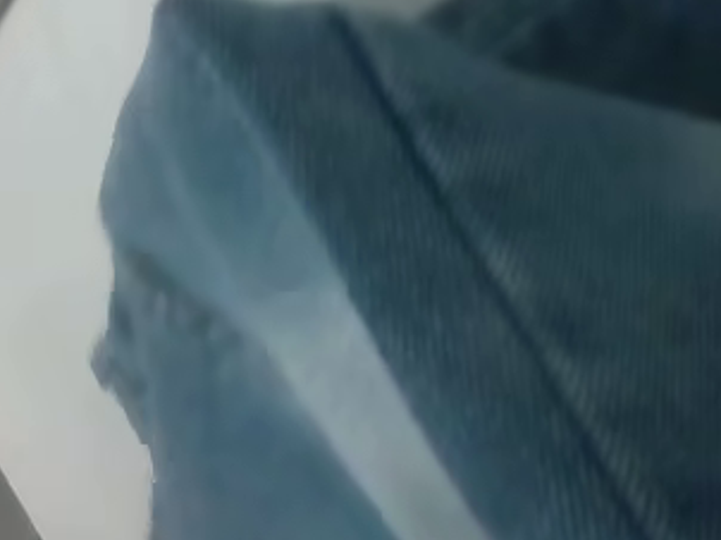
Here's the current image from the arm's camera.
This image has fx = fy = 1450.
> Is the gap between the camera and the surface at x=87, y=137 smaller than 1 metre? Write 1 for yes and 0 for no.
1
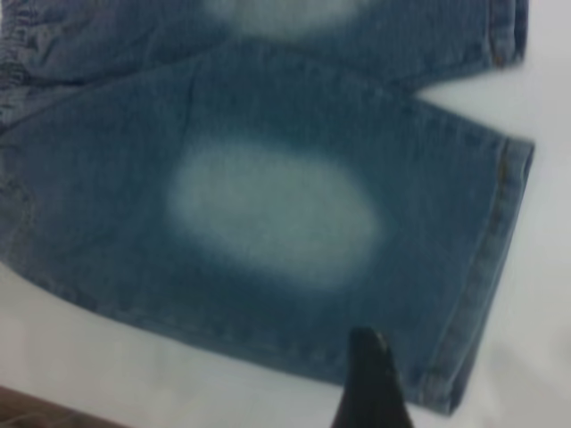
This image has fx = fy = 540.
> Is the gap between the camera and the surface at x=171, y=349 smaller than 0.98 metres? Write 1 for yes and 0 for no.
1
